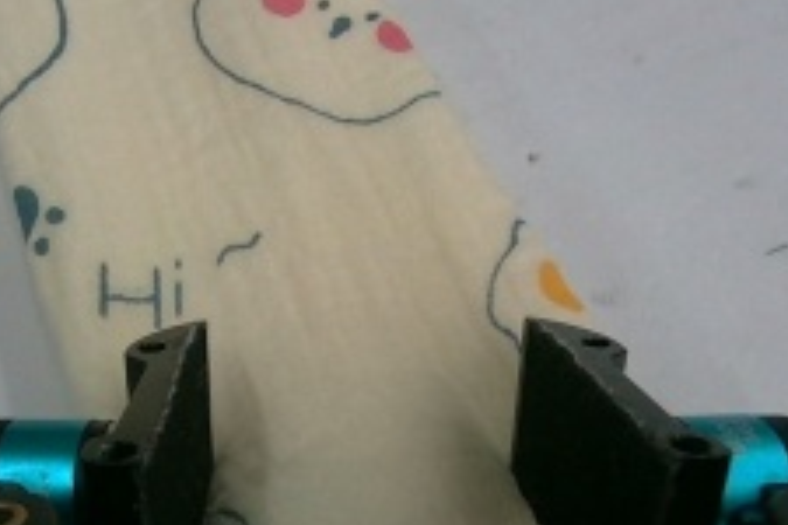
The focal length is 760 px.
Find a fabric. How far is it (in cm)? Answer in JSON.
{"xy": [257, 194], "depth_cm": 12.9}
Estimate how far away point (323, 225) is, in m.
0.124
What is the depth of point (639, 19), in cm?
15.9
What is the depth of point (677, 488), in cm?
6.6
